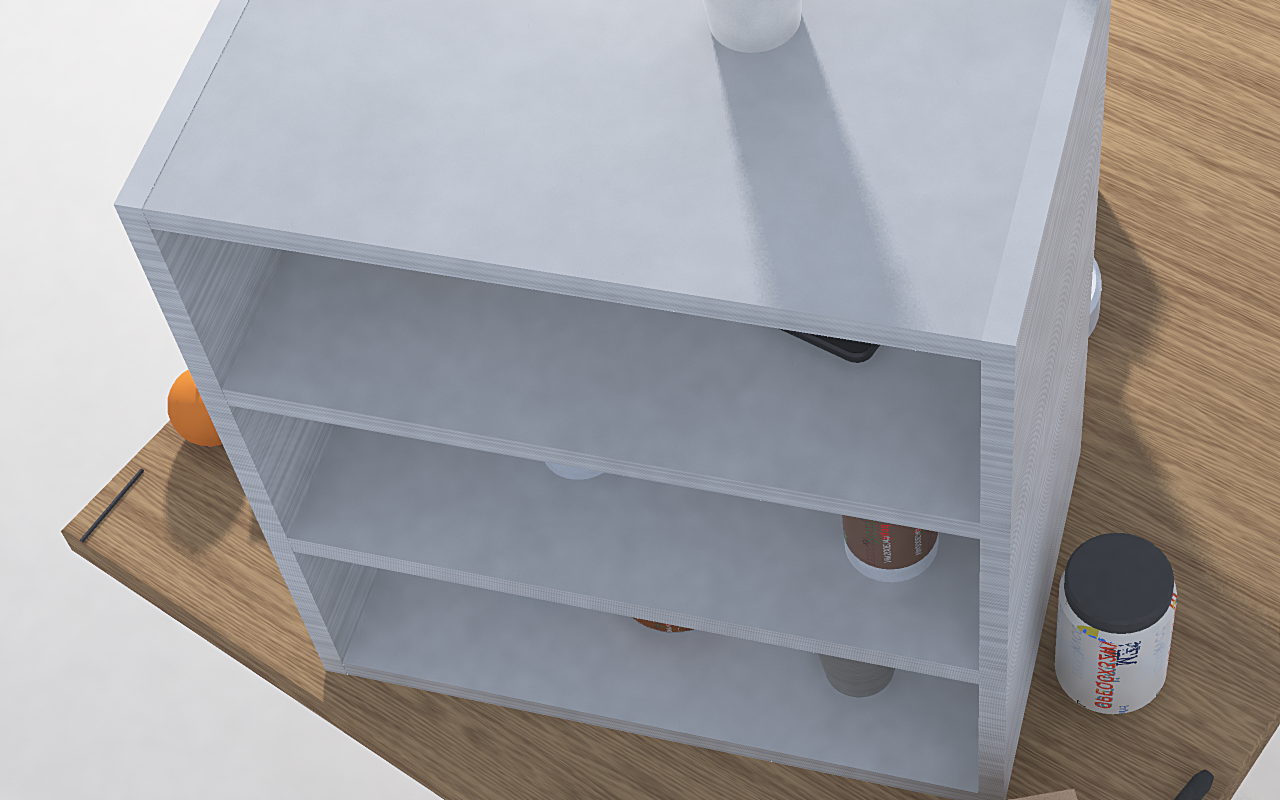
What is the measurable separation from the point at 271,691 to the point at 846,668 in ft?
3.725

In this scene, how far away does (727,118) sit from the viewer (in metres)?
1.214

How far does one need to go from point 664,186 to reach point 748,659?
48.4cm

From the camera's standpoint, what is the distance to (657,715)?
1563 millimetres

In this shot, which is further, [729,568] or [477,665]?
[477,665]

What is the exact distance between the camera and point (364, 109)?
1246 millimetres

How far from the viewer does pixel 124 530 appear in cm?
171.9

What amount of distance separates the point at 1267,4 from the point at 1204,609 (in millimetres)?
568

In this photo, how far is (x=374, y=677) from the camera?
161.9 cm

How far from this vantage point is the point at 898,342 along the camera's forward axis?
1.133m

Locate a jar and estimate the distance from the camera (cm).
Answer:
(1115, 623), 144.9 cm

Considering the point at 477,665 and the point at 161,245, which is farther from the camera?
the point at 477,665

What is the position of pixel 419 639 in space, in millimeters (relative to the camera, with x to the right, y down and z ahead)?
(-152, 165, 1618)

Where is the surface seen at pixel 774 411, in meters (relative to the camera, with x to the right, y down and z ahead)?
(0.074, 0.006, 1.300)

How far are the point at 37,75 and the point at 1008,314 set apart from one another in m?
2.231

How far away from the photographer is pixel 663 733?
1563 millimetres

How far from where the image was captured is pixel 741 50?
1238mm

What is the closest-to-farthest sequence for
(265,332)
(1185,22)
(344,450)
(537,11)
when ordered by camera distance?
1. (537,11)
2. (265,332)
3. (344,450)
4. (1185,22)
